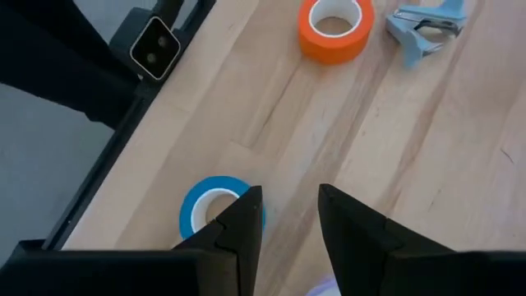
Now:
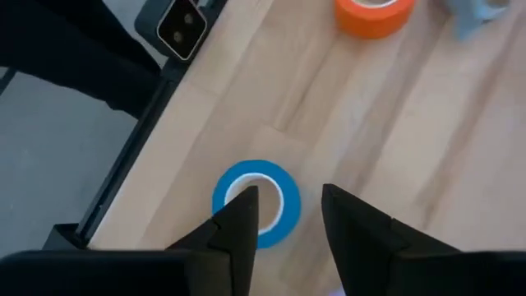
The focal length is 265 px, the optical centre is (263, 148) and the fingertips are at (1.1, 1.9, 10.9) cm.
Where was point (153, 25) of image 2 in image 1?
[127, 47]
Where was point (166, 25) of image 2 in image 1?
[140, 47]
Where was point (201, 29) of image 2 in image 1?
[175, 50]
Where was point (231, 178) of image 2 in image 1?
[198, 193]
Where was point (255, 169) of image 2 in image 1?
[221, 185]
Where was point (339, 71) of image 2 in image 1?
[302, 94]
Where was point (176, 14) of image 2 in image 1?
[150, 36]
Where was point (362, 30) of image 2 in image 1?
[322, 56]
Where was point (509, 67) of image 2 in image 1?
[449, 94]
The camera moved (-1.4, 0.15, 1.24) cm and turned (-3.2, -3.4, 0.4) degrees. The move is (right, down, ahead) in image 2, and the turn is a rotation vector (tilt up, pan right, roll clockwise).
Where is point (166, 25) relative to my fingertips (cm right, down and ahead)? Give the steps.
Same point in image 1: (140, 47)
Lens distortion: small
Without the rotation = (140, 47) rotated by (3.2, 3.4, -0.4) degrees = (155, 33)
Disparity in x = 155 - 166 = -11 px
Pixels from centre = 155 - 263 = -108 px
Depth = (focal length × move right - pixels from centre × move ahead) / disparity = (265 × (-1.4) - (-108) × 1.24) / (-11) = (-371 - (-133.92)) / (-11) = -237.08 / (-11) = 21.6 cm
Right of the camera = (x - centre x) × depth / focal length = (166 - 263) × 21.6 / 265 = -7.9 cm
Down from the camera = (y - centre y) × depth / focal length = (25 - 148) × 21.6 / 265 = -10.0 cm
Offset = (right, down, depth) - fingertips = (-7.9, -10.0, 21.6) - (1.1, 1.9, 10.9) = (-9.0, -11.9, 10.7) cm
Would closing now pinch that exact spot? no
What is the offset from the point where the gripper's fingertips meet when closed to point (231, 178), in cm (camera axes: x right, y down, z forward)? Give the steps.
Same point in image 1: (198, 193)
Lens distortion: small
Without the rotation = (198, 193) rotated by (3.2, 3.4, -0.4) degrees = (215, 178)
Disparity in x = 215 - 231 = -16 px
Pixels from centre = 215 - 263 = -48 px
Depth = (focal length × move right - pixels from centre × move ahead) / disparity = (265 × (-1.4) - (-48) × 1.24) / (-16) = (-371 - (-59.52)) / (-16) = -311.48 / (-16) = 19.5 cm
Right of the camera = (x - centre x) × depth / focal length = (231 - 263) × 19.5 / 265 = -2.4 cm
Down from the camera = (y - centre y) × depth / focal length = (178 - 148) × 19.5 / 265 = 2.2 cm
Offset = (right, down, depth) - fingertips = (-2.4, 2.2, 19.5) - (1.1, 1.9, 10.9) = (-3.5, 0.3, 8.6) cm
Would closing now pinch that exact spot? no
